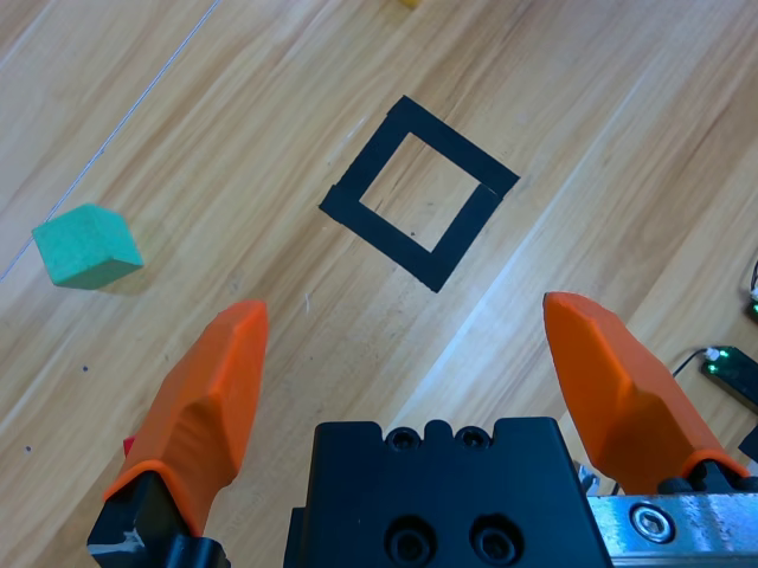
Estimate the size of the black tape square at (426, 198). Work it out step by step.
Real size ≈ 10.0 cm
Edge pixels: (361, 151), (476, 233)
Size in pixels = sqrt((476 - 361)^2 + (233 - 151)^2) = 141 px
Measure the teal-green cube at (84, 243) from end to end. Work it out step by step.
Real size ≈ 5.4 cm
Edge pixels: (70, 212), (104, 285)
Size in pixels = sqrt((104 - 70)^2 + (285 - 212)^2) = 81 px
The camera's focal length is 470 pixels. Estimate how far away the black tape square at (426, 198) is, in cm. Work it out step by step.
Distance from the camera = focal length * real size / size in pixels = 470 * 10.0 / 141 = 33.3 cm
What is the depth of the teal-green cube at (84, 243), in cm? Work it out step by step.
Distance from the camera = focal length * real size / size in pixels = 470 * 5.4 / 81 = 31.3 cm
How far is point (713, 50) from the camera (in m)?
0.334
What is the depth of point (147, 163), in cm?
33.4
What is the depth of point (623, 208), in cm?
32.6
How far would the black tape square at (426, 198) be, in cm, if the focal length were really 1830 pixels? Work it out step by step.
Distance from the camera = focal length * real size / size in pixels = 1830 * 10.0 / 141 = 129.8 cm
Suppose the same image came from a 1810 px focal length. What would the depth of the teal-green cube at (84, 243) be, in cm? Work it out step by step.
Distance from the camera = focal length * real size / size in pixels = 1810 * 5.4 / 81 = 120.7 cm
